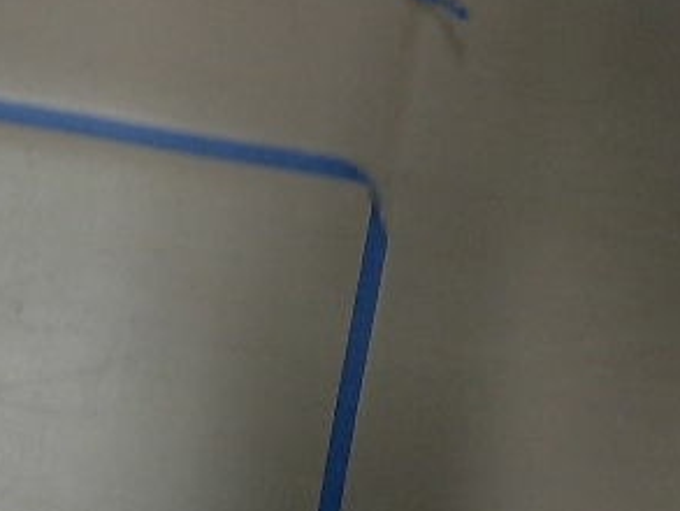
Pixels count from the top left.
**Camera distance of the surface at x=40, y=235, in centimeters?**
47.9

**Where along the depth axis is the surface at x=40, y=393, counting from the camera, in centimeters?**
49.3

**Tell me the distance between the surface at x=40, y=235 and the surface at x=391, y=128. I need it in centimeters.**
16.4

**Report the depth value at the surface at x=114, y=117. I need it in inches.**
18.5

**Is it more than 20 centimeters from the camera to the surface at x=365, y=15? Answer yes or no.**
yes

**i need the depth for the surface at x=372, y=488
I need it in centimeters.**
51.3

